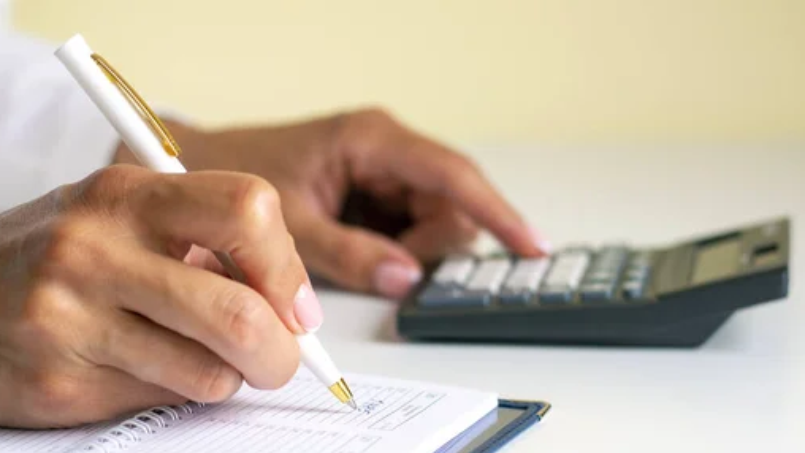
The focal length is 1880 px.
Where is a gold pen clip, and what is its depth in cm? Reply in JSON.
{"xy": [140, 106], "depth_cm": 58.1}
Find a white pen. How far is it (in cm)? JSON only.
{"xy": [167, 162], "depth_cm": 57.9}
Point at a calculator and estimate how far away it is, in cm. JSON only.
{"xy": [602, 290], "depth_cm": 71.2}
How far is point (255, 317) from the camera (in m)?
0.561
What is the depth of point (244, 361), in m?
0.572
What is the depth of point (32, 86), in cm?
91.3
